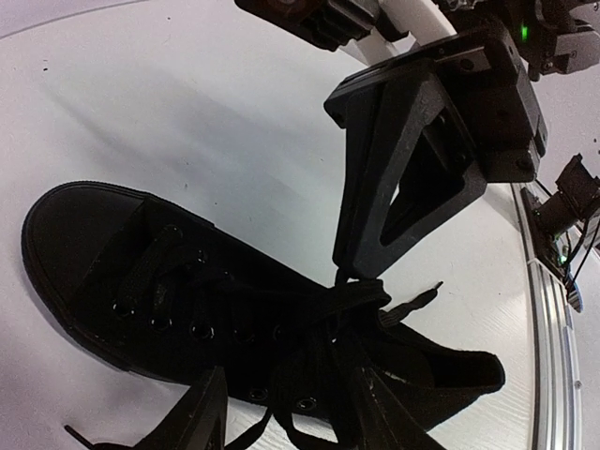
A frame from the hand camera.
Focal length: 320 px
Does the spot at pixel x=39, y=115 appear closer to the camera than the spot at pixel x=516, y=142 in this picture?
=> no
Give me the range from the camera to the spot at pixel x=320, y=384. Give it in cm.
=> 10.9
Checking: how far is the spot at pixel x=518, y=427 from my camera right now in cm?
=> 19.2
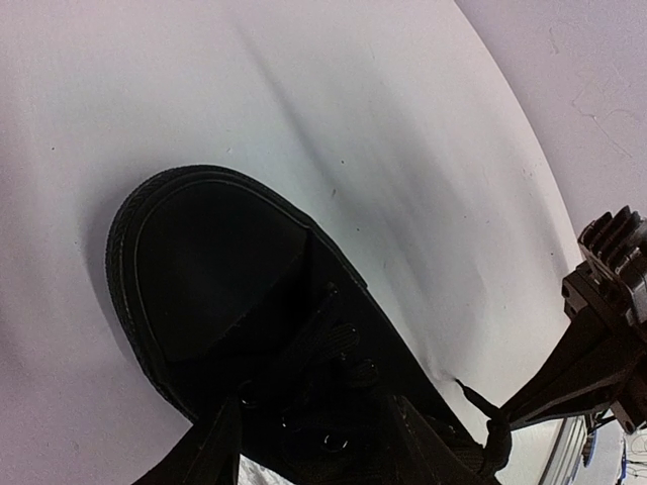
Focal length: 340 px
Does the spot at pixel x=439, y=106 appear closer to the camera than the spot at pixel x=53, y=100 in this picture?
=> no
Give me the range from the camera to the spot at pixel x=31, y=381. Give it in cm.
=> 8.7
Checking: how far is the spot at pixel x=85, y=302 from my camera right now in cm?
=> 10.7
